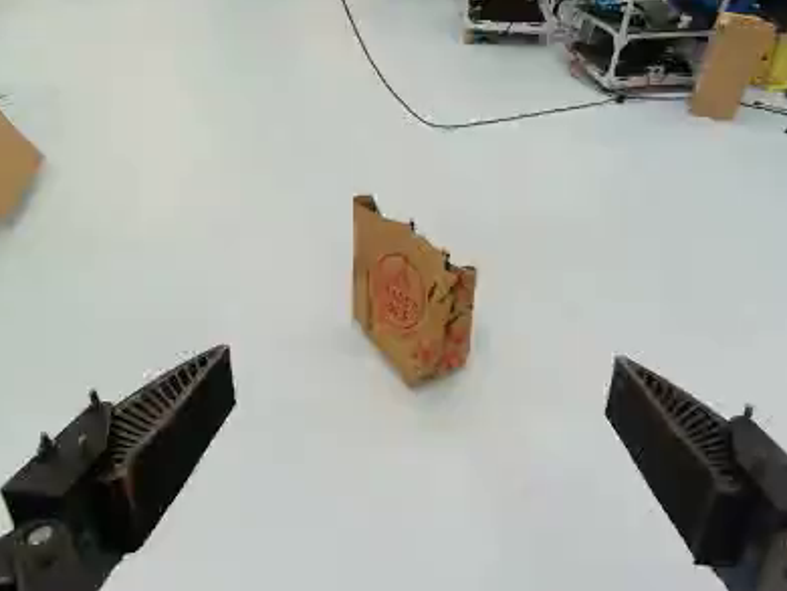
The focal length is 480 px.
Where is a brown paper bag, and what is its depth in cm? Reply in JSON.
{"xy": [412, 299], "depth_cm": 114.0}
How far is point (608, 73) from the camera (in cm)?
253.8
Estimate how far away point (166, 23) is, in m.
3.378
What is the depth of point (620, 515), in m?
0.970
